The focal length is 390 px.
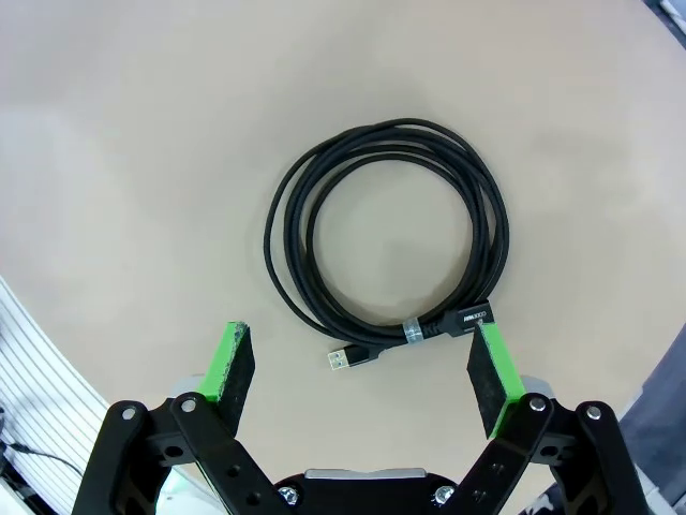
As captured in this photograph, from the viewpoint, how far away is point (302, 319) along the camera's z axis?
25.9 cm

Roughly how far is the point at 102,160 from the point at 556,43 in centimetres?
37.4

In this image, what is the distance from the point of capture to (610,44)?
225 millimetres

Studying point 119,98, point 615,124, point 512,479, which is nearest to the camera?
point 512,479

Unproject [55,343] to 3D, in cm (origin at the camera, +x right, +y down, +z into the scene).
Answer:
(-27.9, 7.4, 29.4)

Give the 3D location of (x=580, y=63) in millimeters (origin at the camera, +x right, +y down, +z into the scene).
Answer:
(183, -157, 231)

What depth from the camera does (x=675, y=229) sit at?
24.0cm

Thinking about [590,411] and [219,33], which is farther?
[219,33]

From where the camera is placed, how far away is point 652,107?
229 mm

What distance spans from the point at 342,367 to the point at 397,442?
0.253 ft

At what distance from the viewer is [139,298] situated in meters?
0.28

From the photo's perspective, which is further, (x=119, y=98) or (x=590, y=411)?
(x=119, y=98)

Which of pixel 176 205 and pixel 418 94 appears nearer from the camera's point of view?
pixel 418 94

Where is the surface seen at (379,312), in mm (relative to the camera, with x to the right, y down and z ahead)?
(25, 32, 267)

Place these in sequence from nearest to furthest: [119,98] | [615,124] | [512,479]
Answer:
[512,479] → [615,124] → [119,98]

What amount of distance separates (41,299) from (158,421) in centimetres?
30.6

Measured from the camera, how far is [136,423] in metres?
0.09

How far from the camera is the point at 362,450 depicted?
282 mm

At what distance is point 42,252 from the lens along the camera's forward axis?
0.28 metres

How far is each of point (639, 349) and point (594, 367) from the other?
0.05 meters

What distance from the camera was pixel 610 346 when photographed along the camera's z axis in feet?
0.84

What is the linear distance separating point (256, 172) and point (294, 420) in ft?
0.61

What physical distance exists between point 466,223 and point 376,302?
8.2 cm
